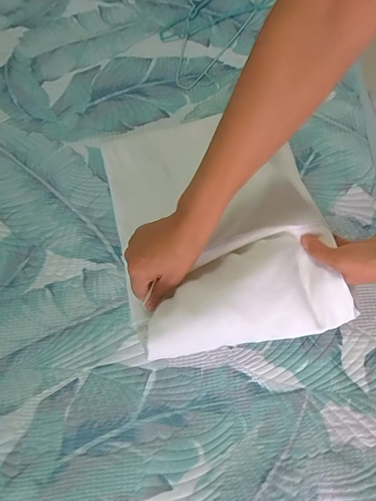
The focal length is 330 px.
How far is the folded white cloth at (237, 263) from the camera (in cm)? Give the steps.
Opposite edges: (207, 117), (248, 343)
Physical size ≈ 31.6 cm
Apparent size = √((248 − 207)² + (343 − 117)²) = 230 px
Distance = focal length × physical size ÷ apparent size = 330 × 31.6 ÷ 230 = 45.3 cm
